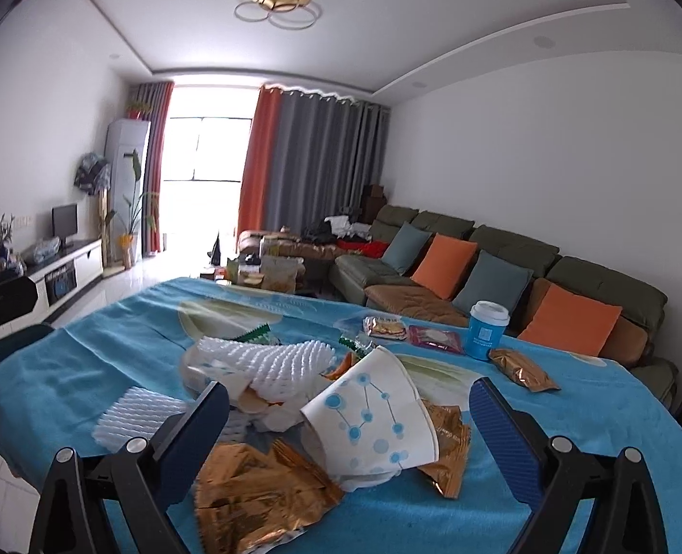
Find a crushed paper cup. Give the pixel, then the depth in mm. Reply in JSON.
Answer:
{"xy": [375, 421], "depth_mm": 180}

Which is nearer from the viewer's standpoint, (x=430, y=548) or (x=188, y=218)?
(x=430, y=548)

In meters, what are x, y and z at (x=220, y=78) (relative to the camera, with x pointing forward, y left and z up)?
(2.907, 1.522, 2.557)

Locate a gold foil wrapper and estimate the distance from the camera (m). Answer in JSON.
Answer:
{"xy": [254, 494], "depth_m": 0.132}

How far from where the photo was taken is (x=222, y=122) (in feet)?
11.266

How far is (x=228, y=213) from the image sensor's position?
3.855m

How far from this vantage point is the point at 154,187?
10.318ft

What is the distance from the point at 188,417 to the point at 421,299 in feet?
5.674

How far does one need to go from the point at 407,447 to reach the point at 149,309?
403 mm

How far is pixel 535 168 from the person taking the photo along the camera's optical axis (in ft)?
5.514

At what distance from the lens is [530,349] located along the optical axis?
427 millimetres

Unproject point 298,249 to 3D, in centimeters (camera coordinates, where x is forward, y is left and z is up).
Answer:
(252.4, 36.3, 23.6)

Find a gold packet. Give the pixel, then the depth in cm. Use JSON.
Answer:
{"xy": [522, 375], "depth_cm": 32.6}

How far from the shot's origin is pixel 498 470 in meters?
0.184

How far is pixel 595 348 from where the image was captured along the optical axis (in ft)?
2.846

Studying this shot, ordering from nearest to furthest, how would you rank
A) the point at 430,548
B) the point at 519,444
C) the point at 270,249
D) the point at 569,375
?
the point at 519,444 → the point at 430,548 → the point at 569,375 → the point at 270,249

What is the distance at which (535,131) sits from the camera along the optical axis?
1.651 metres

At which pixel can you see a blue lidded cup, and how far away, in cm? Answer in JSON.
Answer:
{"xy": [486, 337], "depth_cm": 38.3}

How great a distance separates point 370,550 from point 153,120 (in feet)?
14.056

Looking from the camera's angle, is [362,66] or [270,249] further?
[362,66]

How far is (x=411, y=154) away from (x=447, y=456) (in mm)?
3611
